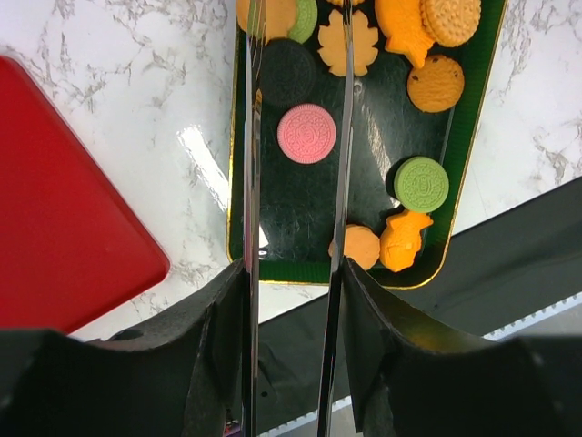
(1) Is the separation between the dark cookie located at (286, 71) and the camera under 10 cm?
Solution: No.
(2) Work out how far the dark cookie located at (286, 71) is from the pink cookie located at (306, 132). [centimetres] Round it. Digits only.
Solution: 5
(3) The pink cookie located at (306, 132) is how far from the camera? [centimetres] Round it. Digits only.
Solution: 27
(4) Judging from the image, how far is the surface at (267, 70) from the surface at (221, 71)? [centimetres] Round it. Digits only.
Solution: 4
(5) Is the surface at (360, 354) located more distant from the camera compared to the surface at (221, 71)?
Solution: No.
(6) Please report the distance between the lens and the surface at (287, 173). [centimetres] Round it. Digits only.
Solution: 29
(7) What is the distance between the camera and the surface at (267, 70)? [centimetres] Round it. Digits only.
Solution: 24
